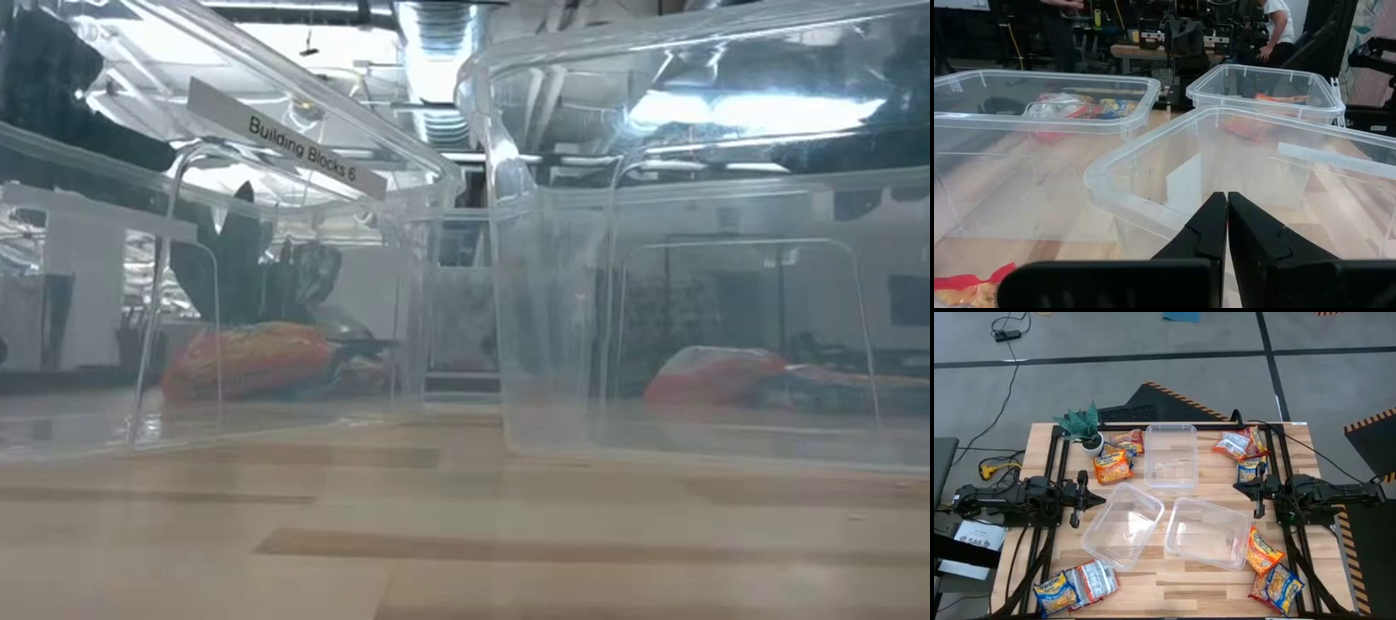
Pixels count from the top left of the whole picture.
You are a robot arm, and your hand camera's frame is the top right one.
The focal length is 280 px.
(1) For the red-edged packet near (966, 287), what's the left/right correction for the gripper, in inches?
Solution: Best guess: 8.4 in left.
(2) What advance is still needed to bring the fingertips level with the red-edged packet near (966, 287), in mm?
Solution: About 88 mm.
